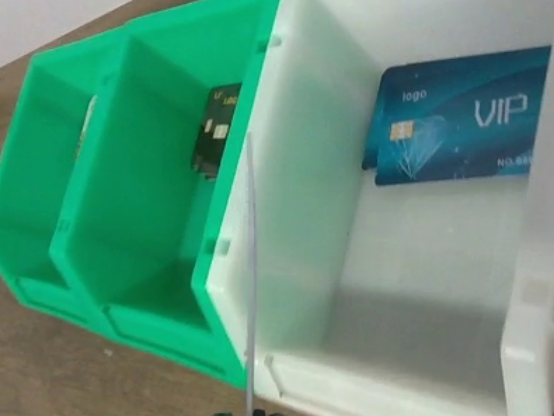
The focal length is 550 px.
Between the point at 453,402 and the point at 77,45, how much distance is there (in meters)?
0.315

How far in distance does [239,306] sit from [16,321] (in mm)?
326

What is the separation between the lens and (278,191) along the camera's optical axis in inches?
9.14

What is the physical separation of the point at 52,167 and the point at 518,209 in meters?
0.321

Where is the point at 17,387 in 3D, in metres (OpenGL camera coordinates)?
(-0.213, -0.147, -0.425)

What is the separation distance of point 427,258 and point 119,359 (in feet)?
0.721

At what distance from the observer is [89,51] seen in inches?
13.80

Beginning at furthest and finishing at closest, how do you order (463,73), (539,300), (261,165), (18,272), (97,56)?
(18,272) > (97,56) > (463,73) > (261,165) > (539,300)

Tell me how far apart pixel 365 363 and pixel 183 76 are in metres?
0.206

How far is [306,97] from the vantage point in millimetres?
240

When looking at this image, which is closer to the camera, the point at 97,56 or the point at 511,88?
the point at 511,88

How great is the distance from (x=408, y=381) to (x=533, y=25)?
0.144 m

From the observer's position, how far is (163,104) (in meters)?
0.333

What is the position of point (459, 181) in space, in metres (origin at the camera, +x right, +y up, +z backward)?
(0.080, 0.011, -0.247)

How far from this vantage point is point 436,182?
25.3 cm

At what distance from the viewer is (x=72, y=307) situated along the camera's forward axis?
1.123 feet

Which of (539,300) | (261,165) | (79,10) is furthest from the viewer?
(79,10)

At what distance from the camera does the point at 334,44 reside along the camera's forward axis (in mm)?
250

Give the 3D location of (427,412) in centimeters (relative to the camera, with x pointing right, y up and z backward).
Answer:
(5.1, -6.9, -18.4)

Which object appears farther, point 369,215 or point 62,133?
point 62,133

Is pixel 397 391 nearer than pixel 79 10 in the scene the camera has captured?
Yes

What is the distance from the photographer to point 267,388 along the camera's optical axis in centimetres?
23.2

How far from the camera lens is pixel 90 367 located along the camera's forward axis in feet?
1.225
